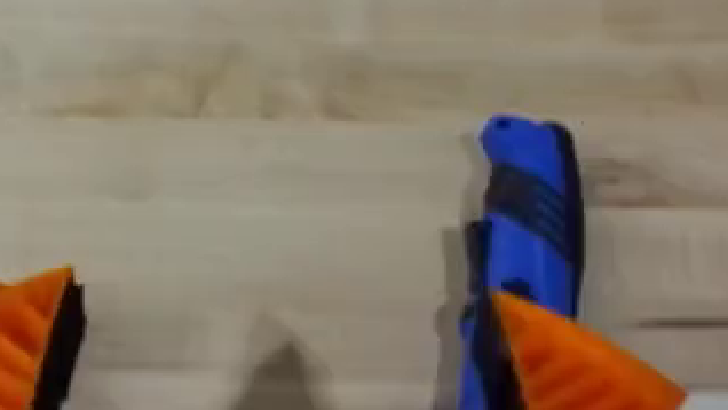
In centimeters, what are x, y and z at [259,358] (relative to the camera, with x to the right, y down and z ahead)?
(-5.2, 7.6, 41.0)

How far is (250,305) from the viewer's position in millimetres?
417

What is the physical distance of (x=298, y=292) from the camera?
0.42 m

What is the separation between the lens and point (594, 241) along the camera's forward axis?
0.43 metres

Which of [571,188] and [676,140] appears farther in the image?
[676,140]

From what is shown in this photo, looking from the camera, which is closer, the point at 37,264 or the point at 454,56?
the point at 37,264

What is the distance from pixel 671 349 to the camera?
0.42 metres

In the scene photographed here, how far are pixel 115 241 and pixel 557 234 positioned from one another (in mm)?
219

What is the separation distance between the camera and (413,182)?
438 millimetres

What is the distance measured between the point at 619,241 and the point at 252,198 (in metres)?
0.19

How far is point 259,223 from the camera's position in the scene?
430mm

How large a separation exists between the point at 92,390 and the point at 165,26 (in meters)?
0.20

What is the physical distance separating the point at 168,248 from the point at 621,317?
0.23m

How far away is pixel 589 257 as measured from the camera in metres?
0.43

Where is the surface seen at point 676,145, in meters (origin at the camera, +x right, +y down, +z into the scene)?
(0.159, -0.030, 0.447)

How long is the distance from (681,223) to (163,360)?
26.7 cm

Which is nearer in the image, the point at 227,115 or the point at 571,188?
the point at 571,188

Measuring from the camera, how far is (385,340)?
1.359ft

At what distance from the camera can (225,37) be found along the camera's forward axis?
460 millimetres

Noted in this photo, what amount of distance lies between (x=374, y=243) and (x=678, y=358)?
155 millimetres

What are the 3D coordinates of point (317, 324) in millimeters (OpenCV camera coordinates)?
(-24, 59, 416)
